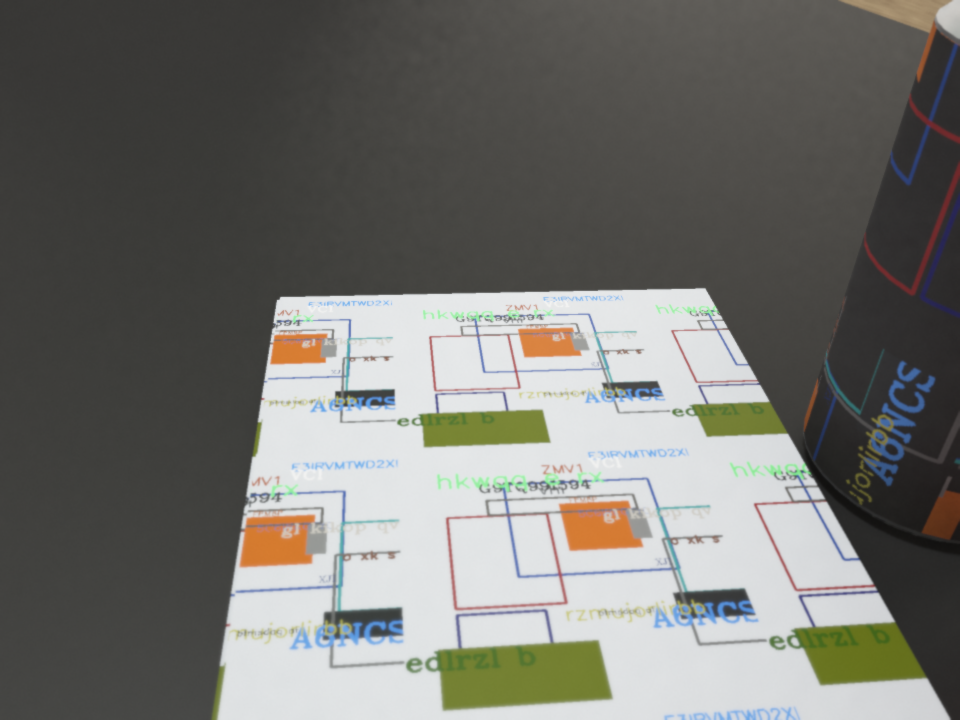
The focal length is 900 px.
closer: the spot at pixel (x=5, y=162) or the spot at pixel (x=941, y=126): The spot at pixel (x=941, y=126).
depth at the spot at pixel (x=64, y=591): 20.7 centimetres.
the spot at pixel (x=534, y=586) range from camera: 18.8 centimetres.
sensor-to-spot at pixel (x=880, y=148) distance: 44.1 centimetres.
real distance the spot at pixel (x=5, y=162) to the spot at pixel (x=509, y=551): 31.6 centimetres.
the spot at pixel (x=941, y=126)–the spot at pixel (x=458, y=613) distance: 14.1 centimetres.
the spot at pixel (x=509, y=551) camera distance: 19.6 centimetres.
